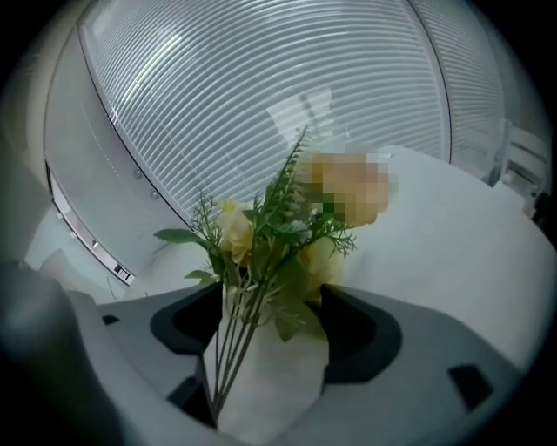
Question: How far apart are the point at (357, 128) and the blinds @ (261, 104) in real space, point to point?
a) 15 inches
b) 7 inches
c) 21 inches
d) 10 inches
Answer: d)

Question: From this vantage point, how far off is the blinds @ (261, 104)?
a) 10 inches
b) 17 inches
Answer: a)

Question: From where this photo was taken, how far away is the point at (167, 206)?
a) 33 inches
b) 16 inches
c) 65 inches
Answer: b)

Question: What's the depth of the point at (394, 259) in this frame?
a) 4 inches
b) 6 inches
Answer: b)

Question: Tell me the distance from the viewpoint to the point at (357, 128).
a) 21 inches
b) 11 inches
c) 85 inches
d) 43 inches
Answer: b)

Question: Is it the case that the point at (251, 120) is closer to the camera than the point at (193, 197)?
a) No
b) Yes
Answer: b)

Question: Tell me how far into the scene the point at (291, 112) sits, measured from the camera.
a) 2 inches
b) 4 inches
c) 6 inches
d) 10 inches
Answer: d)

